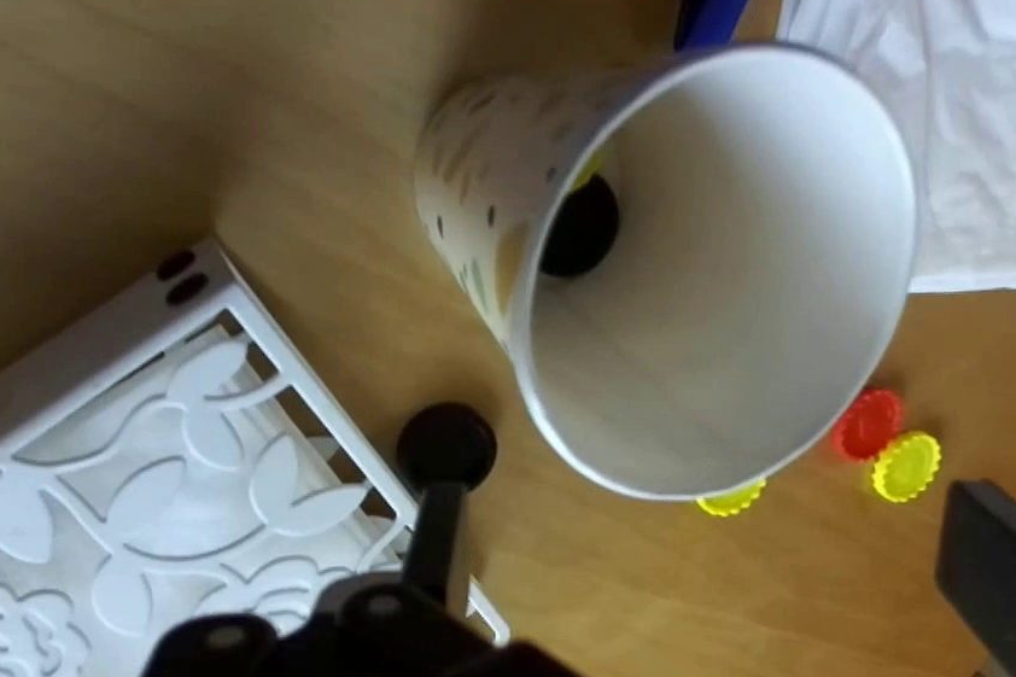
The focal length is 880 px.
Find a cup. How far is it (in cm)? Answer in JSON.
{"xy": [696, 346], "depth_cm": 21.7}
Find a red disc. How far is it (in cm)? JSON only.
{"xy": [868, 425], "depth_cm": 35.9}
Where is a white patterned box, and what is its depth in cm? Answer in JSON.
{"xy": [149, 488], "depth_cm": 21.8}
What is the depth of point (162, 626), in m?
0.237
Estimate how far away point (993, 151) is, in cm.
31.6
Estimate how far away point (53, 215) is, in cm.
21.6
